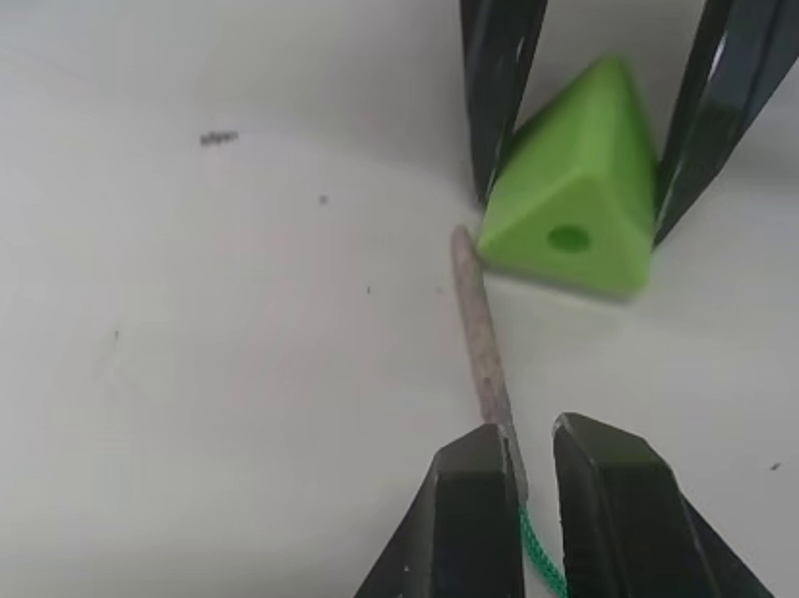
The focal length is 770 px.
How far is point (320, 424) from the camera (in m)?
0.13
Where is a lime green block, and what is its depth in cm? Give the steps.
Position in the image: (569, 213)
Edges: (558, 281), (606, 58)
Span in the image = √((606 − 558)² + (281 − 58)²) = 228 px
Real span ≈ 3.9 cm
Distance = focal length × real span / span in the image = 770 × 3.9 / 228 = 13.2 cm
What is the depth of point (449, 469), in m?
0.08
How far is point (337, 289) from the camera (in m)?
0.14
